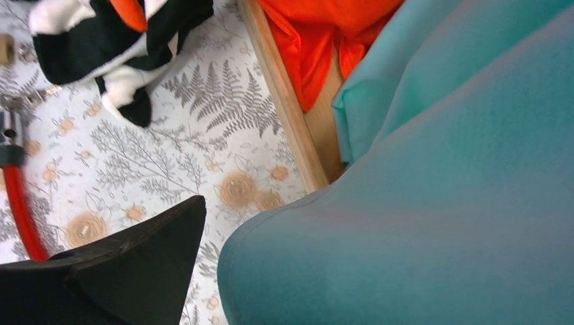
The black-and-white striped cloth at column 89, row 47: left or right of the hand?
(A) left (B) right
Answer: A
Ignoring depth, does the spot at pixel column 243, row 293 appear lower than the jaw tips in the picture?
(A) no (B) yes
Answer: B
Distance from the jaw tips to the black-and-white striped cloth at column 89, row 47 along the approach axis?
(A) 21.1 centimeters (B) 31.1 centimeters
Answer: A
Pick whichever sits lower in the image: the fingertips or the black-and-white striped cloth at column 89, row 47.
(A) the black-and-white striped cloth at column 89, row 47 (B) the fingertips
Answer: B
